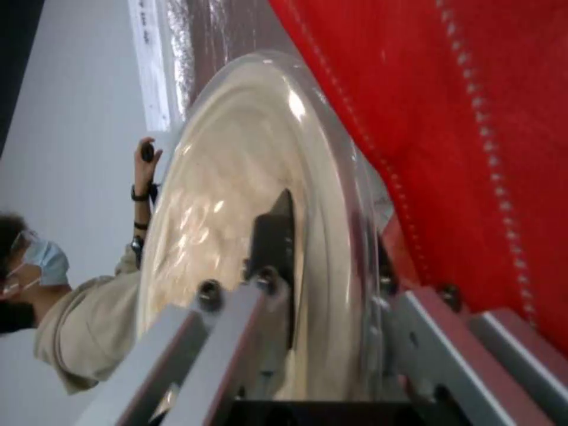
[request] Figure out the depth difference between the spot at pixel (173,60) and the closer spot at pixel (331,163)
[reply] roughly 179 mm
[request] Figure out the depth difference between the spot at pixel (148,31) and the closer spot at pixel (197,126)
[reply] roughly 75 mm
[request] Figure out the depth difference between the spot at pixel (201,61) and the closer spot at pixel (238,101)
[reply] roughly 125 mm
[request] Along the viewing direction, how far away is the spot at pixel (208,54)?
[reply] roughly 291 mm
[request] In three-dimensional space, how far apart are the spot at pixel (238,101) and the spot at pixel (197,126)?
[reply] roughly 41 mm
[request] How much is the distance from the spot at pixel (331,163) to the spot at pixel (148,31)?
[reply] roughly 241 mm
